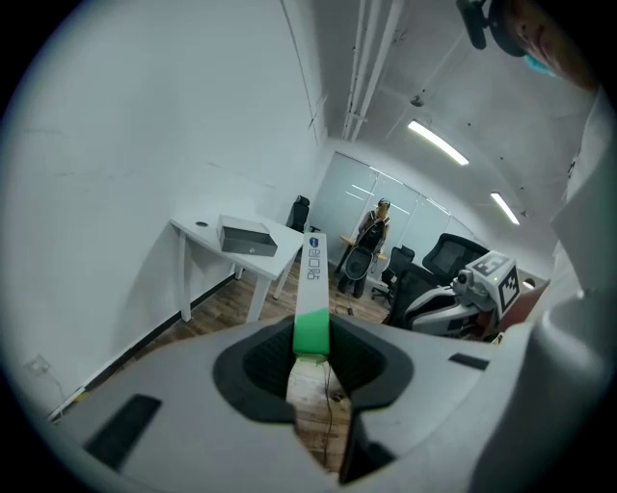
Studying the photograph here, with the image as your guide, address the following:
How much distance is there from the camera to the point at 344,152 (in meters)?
2.581

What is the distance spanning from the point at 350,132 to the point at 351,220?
5.580ft

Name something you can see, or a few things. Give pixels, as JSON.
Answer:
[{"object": "open box", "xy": [248, 238]}, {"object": "person", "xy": [372, 235]}]

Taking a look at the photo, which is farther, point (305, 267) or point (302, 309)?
point (305, 267)

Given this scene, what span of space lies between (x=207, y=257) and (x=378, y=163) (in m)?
3.186

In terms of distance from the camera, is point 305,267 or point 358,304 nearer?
point 305,267

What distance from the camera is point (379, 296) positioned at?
7.827ft

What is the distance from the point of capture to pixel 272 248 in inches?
22.45

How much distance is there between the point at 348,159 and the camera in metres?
2.612

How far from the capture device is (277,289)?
1.343m

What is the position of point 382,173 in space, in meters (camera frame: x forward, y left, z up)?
(2.583, -1.446, 1.464)

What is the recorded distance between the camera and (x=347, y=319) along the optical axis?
0.320 feet

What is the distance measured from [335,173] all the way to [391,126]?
1.477 meters

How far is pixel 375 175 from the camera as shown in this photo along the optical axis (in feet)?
8.574

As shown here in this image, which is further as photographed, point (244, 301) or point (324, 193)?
point (324, 193)

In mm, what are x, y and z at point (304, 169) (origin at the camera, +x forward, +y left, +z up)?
(2133, 99, 1204)

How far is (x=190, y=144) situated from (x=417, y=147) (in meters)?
3.718

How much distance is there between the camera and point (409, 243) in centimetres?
278.6
